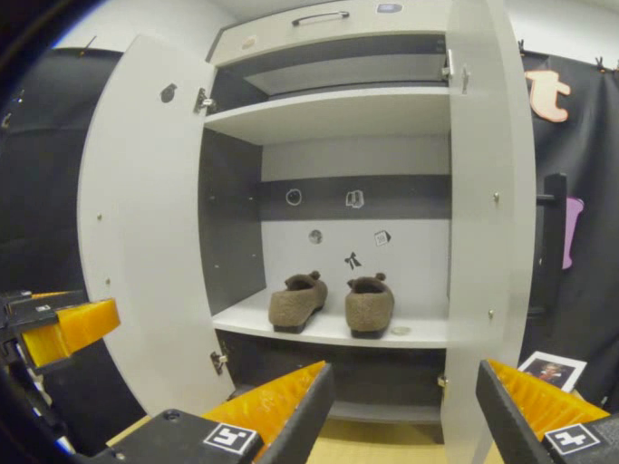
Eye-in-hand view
Prompt: Estimate the distance from the camera to the surface at (365,45).
Response: 45.5 centimetres

Prompt: Quick one: the surface at (165,193) or the surface at (307,120), which is farther out from the camera?
Response: the surface at (307,120)

Prompt: Estimate depth: the surface at (579,246).
Response: 68.2 centimetres

Prompt: The surface at (165,193) and the surface at (522,73): distance?
Response: 51.2 centimetres

Prompt: How much farther off is the surface at (483,321) than the surface at (522,73)?
Response: 7.3 centimetres

